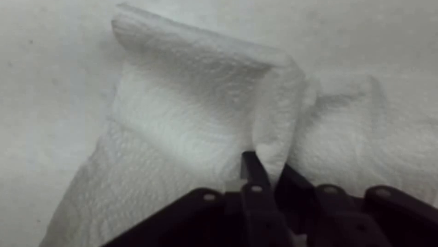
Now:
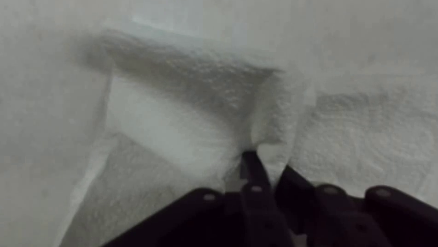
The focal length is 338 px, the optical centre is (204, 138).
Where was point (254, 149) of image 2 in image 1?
moved
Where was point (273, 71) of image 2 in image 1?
moved
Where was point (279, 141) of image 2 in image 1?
moved
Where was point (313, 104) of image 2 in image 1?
moved
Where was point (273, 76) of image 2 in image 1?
moved
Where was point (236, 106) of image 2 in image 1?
moved
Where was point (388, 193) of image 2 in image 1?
on the gripper
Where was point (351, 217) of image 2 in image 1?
on the gripper
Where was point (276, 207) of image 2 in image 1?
on the gripper
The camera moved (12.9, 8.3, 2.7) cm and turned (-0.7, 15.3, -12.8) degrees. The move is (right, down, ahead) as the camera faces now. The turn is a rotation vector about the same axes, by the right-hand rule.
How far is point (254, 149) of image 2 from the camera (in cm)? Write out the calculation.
In image 1: it moved, so can't triangulate
Depth by eye ≈ 16.4 cm
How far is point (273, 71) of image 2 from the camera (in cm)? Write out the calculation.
In image 1: it moved, so can't triangulate
Depth by eye ≈ 14.7 cm
